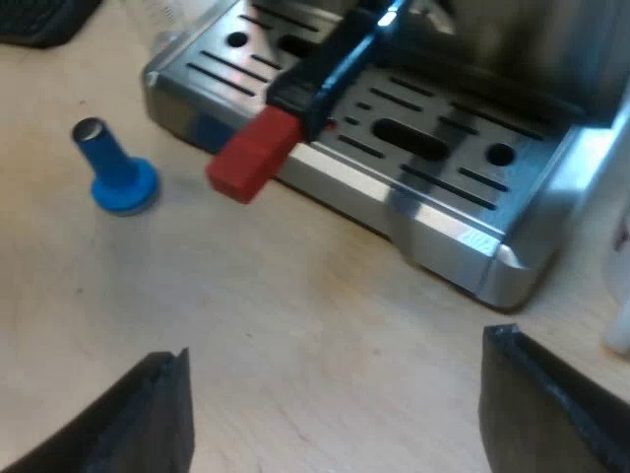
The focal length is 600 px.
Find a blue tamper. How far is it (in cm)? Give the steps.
Location: (125, 184)
Edge pixels: (72, 136), (148, 206)
Size in pixels = √((148 - 72)² + (206 - 136)²) = 103 px
Physical size ≈ 7.4 cm
Depth = focal length × physical size / size in pixels = 600 × 7.4 / 103 = 43.1 cm
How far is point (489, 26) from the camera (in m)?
0.392
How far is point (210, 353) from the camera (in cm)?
39.4
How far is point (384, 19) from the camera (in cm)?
30.5
